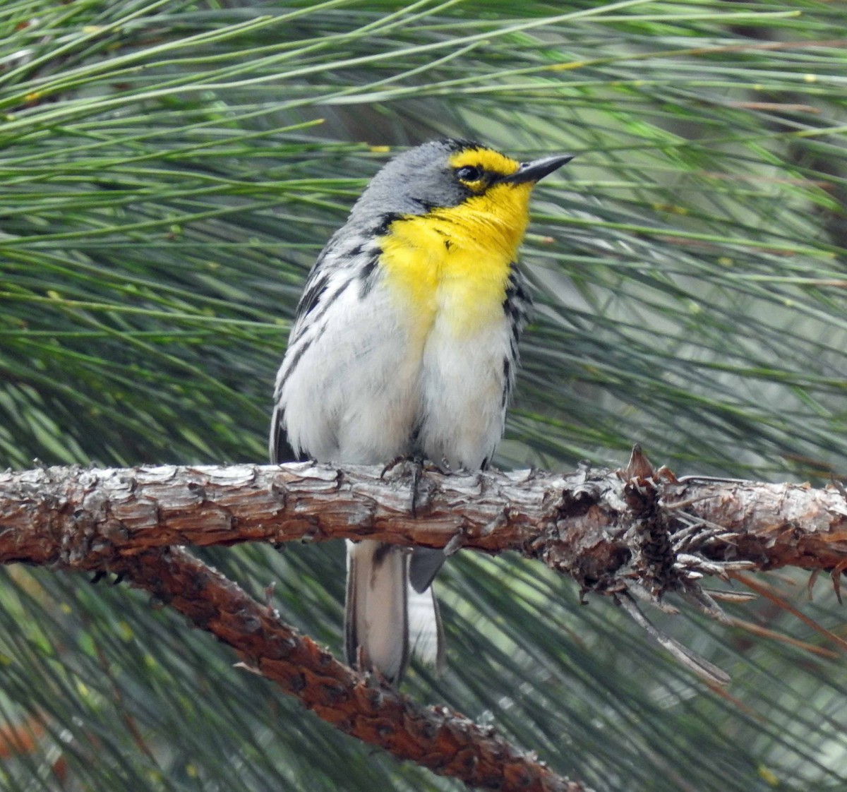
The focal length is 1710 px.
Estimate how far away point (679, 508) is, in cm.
26.7
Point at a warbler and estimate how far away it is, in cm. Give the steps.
Position in the image: (409, 359)
Opposite edges: (358, 664), (452, 139)
Apparent size = sqrt((452 - 358)^2 + (664 - 139)^2) = 533 px
Actual size ≈ 11.5 cm
Depth = focal length * actual size / apparent size = 1710 * 11.5 / 533 = 36.9 cm
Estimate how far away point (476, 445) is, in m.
0.371
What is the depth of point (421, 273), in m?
0.365
